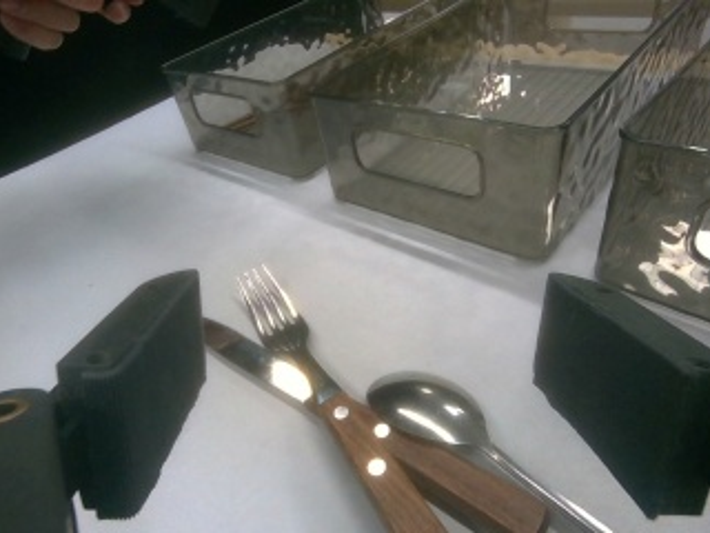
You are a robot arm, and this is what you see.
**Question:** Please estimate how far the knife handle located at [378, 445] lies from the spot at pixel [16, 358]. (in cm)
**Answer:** 22 centimetres.

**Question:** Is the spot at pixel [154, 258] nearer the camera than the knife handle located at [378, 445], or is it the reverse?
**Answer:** The knife handle located at [378, 445].

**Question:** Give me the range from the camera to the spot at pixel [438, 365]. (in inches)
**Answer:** 9 inches.

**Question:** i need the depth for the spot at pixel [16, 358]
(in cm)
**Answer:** 26 centimetres.

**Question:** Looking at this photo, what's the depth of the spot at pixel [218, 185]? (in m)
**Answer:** 0.38 metres.

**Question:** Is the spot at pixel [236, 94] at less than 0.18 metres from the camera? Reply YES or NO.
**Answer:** NO.

